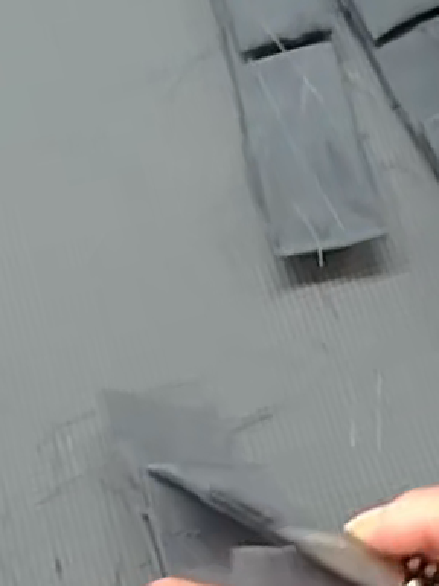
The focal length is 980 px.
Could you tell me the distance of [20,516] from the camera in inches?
14.97

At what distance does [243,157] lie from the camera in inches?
16.48

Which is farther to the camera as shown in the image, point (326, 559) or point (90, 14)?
point (90, 14)

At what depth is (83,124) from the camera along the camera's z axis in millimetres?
429

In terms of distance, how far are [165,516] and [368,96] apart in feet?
0.689

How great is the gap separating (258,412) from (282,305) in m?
0.045

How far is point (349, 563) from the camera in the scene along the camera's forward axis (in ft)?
0.823

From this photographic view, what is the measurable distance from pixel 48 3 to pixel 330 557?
301mm

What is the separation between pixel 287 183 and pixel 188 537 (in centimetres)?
15.5

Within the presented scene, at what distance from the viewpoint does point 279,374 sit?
0.396 metres

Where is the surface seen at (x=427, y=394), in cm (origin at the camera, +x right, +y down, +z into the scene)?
(8.3, 4.0, 39.3)

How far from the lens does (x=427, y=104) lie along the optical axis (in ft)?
1.386

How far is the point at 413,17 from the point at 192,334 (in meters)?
0.170

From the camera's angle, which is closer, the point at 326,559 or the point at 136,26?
the point at 326,559

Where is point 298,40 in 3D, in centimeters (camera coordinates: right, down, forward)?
(3.4, -11.0, 42.0)

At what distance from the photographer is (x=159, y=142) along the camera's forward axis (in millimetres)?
426

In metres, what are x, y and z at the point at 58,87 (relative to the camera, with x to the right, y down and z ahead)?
(-0.072, -0.091, 0.436)

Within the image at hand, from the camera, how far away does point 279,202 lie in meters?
0.399

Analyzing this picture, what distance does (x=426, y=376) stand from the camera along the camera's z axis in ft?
1.295

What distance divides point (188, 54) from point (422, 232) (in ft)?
0.431
